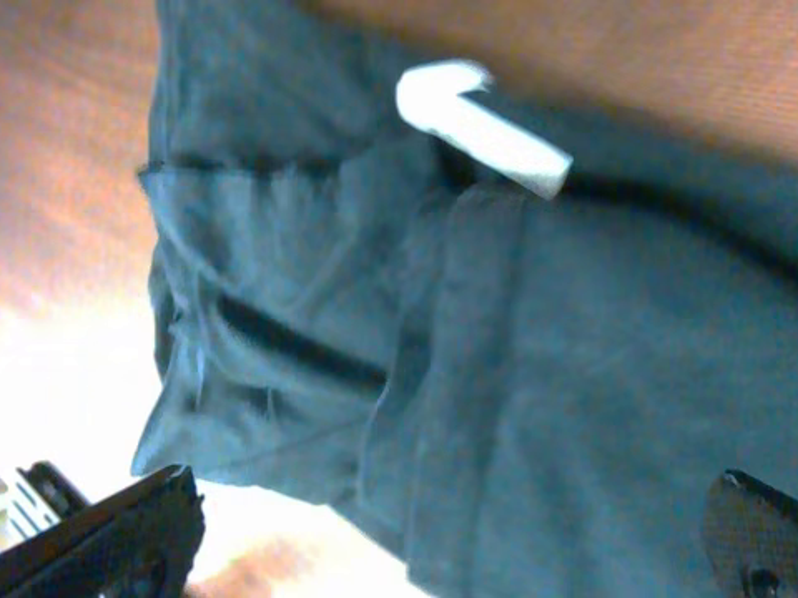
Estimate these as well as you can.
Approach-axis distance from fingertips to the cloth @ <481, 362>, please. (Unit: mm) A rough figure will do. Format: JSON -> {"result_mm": 99}
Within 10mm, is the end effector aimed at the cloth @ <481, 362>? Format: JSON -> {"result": false}
